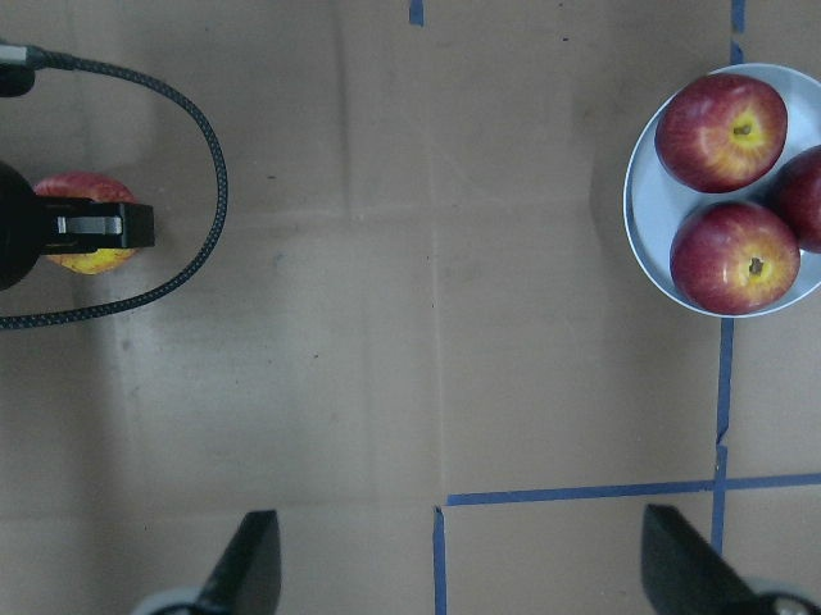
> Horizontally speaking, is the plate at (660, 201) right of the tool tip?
yes
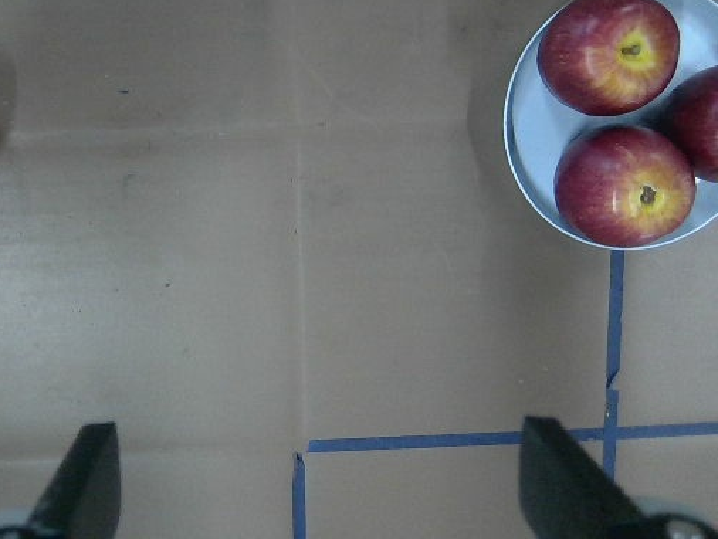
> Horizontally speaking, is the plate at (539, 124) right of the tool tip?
yes
